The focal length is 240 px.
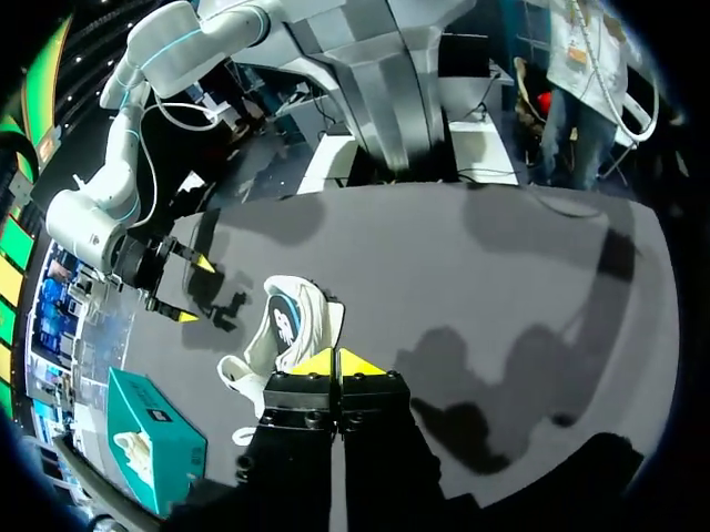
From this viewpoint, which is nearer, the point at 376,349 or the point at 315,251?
the point at 376,349

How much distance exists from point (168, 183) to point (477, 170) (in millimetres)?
2603

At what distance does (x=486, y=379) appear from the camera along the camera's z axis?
0.245 m

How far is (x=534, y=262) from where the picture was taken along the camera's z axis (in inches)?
11.12

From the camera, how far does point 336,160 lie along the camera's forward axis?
3.063 ft

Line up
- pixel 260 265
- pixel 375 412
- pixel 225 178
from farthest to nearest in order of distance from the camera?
1. pixel 225 178
2. pixel 260 265
3. pixel 375 412

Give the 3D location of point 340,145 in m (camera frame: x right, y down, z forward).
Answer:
(-0.025, -0.540, 0.979)

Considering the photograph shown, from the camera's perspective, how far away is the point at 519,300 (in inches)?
10.66

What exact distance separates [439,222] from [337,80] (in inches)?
20.99

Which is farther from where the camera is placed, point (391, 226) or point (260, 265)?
point (260, 265)

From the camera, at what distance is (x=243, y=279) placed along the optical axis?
0.489 meters

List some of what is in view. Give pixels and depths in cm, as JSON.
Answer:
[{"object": "shoe", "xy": [292, 334], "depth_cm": 29.3}]

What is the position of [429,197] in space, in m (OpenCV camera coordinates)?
(0.158, -0.124, 0.410)

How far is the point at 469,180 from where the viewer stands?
0.649 m

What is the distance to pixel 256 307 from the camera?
441 mm

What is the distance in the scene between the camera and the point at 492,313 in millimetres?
282

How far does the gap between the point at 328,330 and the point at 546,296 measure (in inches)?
13.54

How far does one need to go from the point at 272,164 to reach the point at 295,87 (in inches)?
49.73
